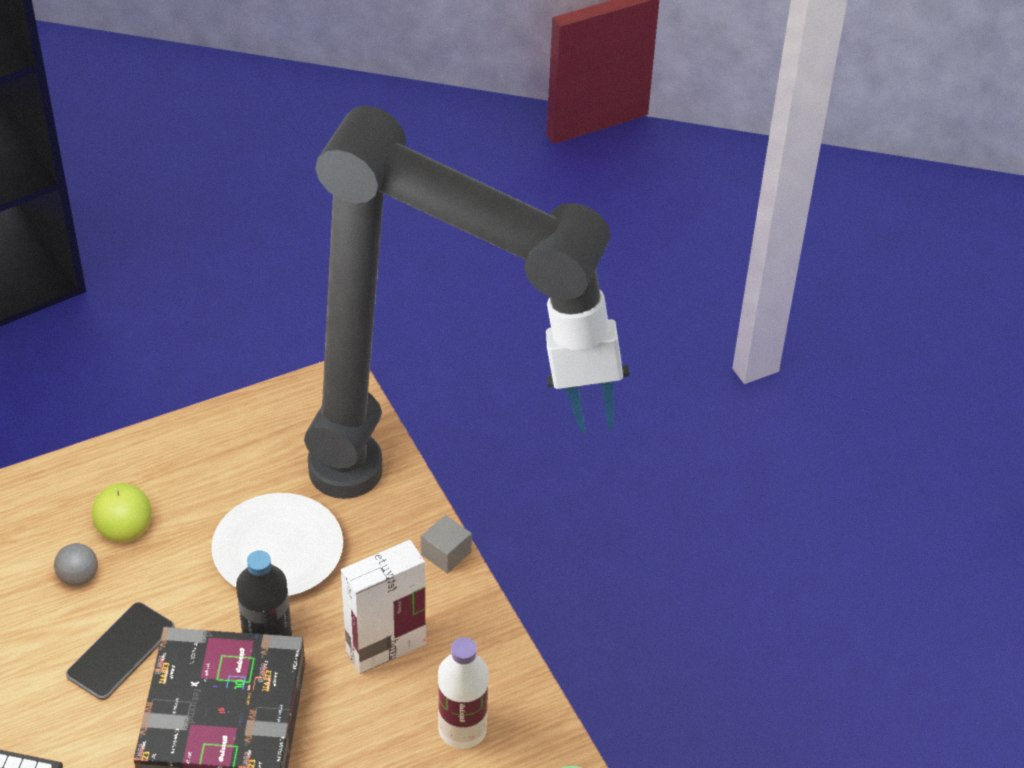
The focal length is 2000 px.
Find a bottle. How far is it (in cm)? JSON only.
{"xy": [463, 696], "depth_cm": 239.0}
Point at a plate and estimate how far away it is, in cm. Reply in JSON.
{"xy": [283, 534], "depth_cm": 268.8}
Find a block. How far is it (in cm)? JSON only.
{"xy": [446, 544], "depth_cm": 263.6}
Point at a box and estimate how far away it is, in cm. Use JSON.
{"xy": [384, 606], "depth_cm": 246.9}
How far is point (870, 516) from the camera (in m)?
3.76
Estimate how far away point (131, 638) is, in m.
2.56
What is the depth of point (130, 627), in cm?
257.6
